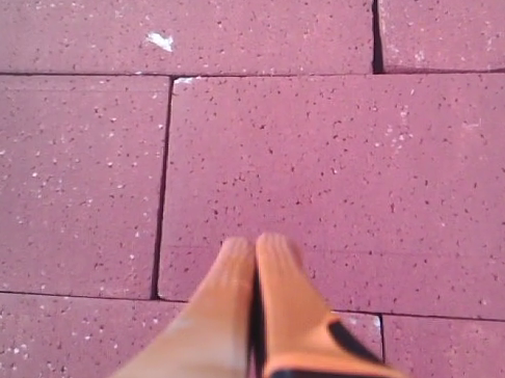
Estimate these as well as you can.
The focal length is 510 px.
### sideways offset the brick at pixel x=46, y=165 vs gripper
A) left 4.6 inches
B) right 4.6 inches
A)

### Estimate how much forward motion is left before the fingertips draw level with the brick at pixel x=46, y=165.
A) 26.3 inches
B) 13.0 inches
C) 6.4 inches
C)

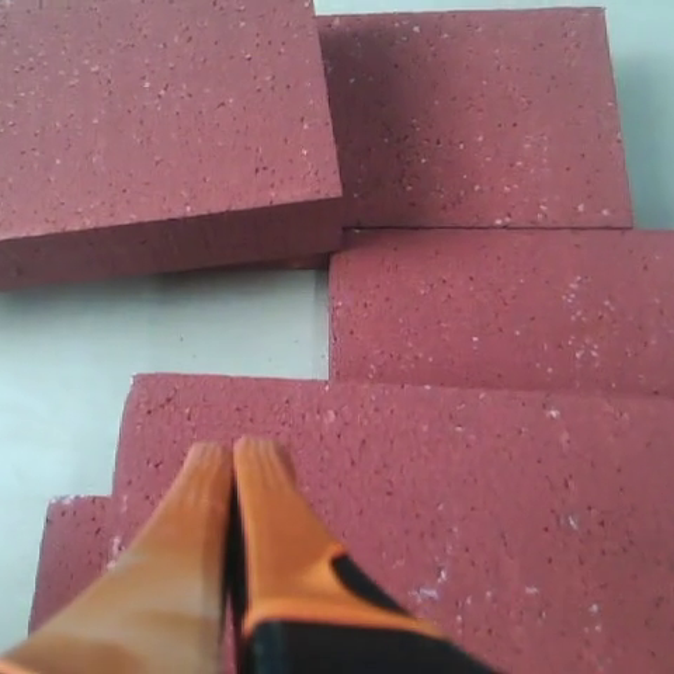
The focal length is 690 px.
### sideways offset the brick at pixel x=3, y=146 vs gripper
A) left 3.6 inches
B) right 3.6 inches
A)

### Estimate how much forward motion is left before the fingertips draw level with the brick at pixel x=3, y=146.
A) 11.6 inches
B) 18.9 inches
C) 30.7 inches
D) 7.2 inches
D)

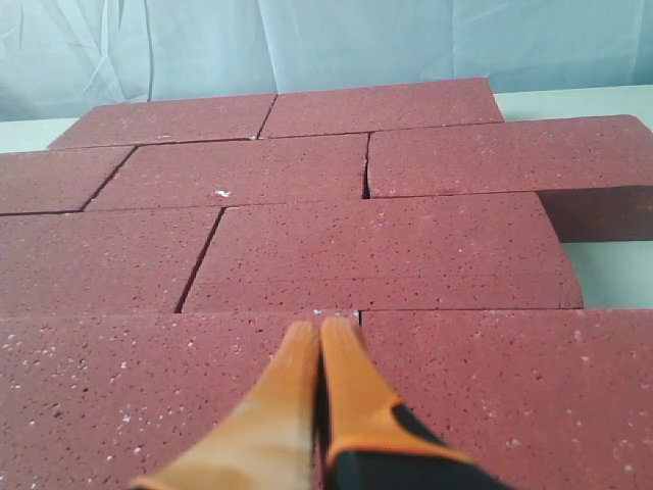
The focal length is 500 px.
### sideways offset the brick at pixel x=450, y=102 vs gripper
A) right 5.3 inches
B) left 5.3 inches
A)

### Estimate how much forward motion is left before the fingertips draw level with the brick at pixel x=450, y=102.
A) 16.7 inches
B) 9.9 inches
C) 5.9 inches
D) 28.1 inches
A)

